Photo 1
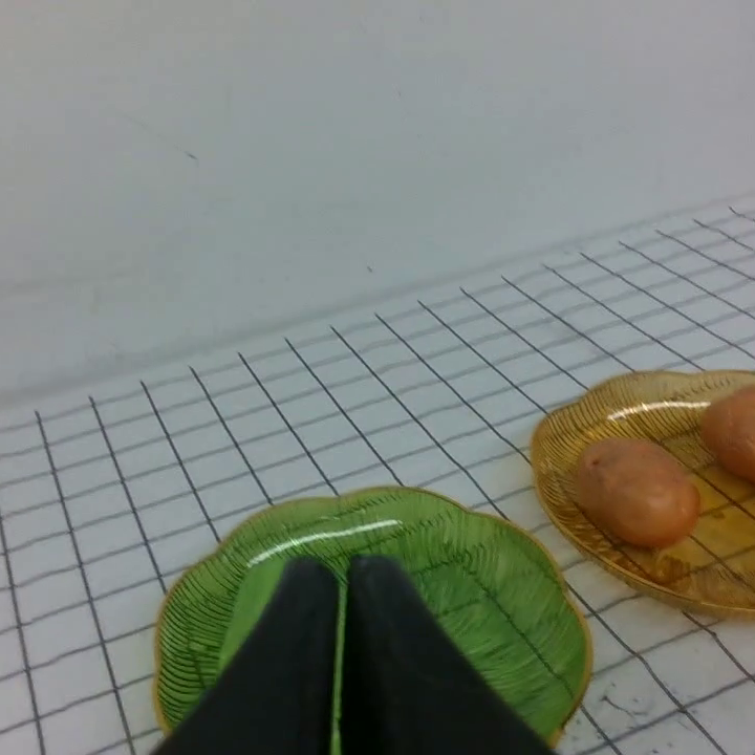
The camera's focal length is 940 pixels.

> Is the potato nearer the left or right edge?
Right.
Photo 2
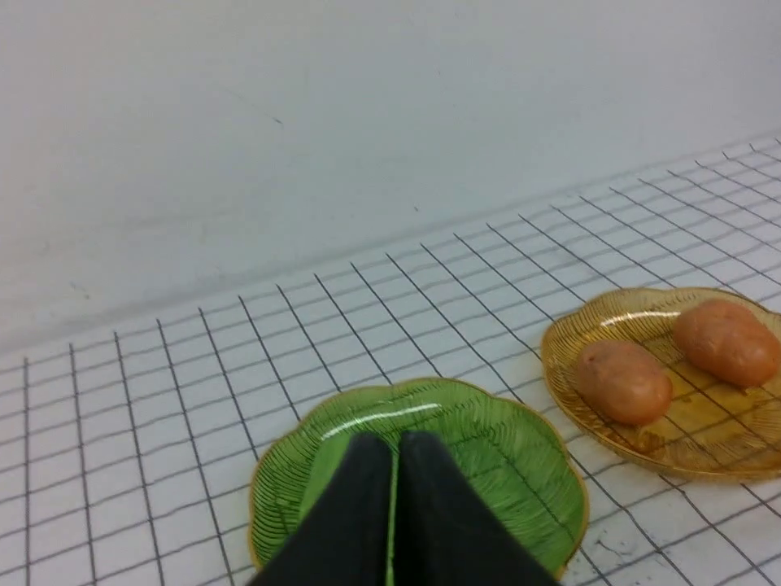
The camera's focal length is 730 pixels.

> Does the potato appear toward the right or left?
Right.
